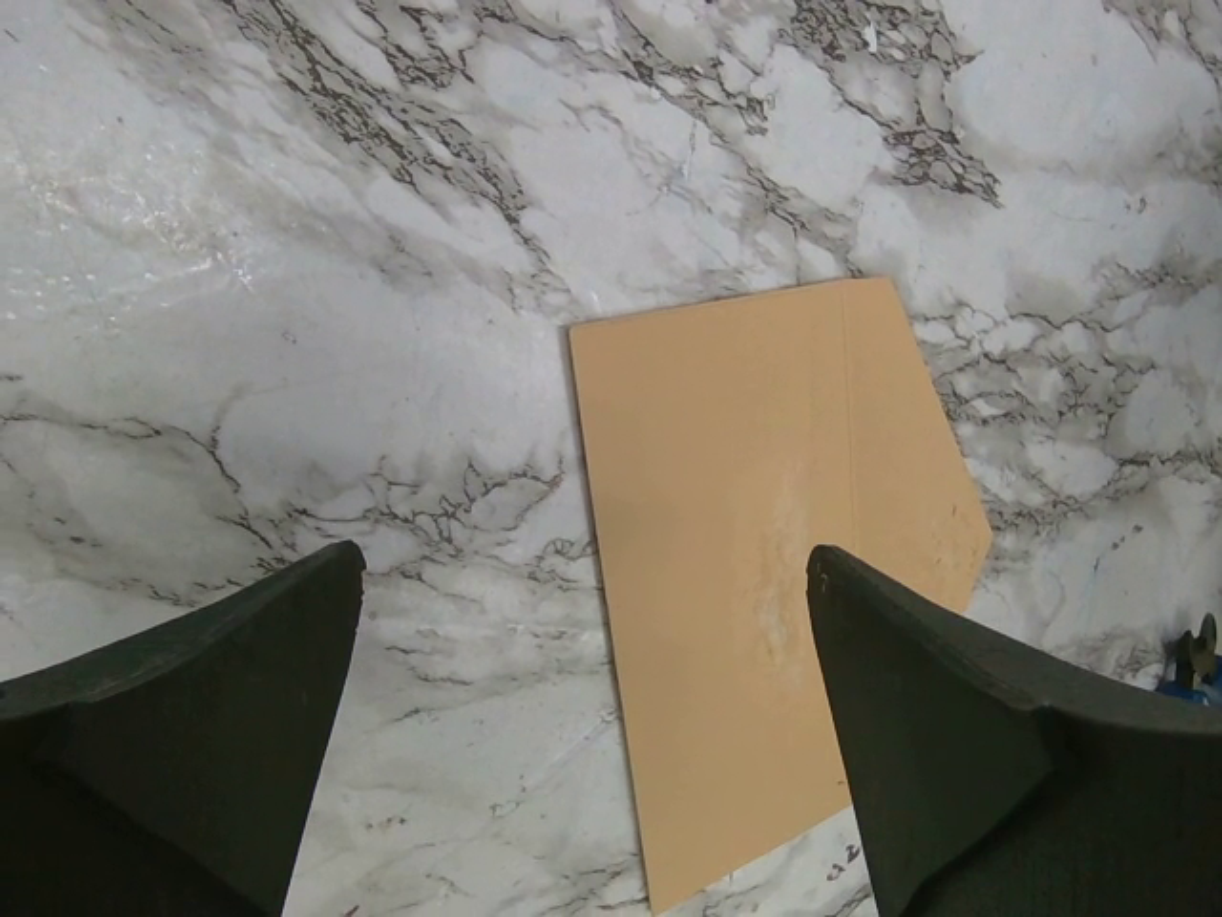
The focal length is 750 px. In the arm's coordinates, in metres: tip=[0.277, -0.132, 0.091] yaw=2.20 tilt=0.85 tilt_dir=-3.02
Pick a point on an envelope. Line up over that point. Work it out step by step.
Envelope: pixel (766, 428)
Going straight down, the gripper lands at: (462, 494)
Gap right in the picture ≈ 0.108 m
Gap up in the picture ≈ 0.014 m
Picture right, in the arm's axes = (cos(yaw), sin(yaw)) = (cos(2.20), sin(2.20)) = (-0.589, 0.808)
Picture up, in the arm's axes = (-sin(yaw), cos(yaw)) = (-0.808, -0.589)
Move = gap right * picture right + gap up * picture up = 0.108 * (-0.589, 0.808) + 0.014 * (-0.808, -0.589) = (-0.075, 0.079) m
New position = tip + move = (0.277, -0.132) + (-0.075, 0.079) = (0.202, -0.053) m
Length of the move = sqrt((-0.075)^2 + 0.079^2) = 0.109 m
Lined up before the move (within 0.02 m)? 0.109 >= 0.02, so no
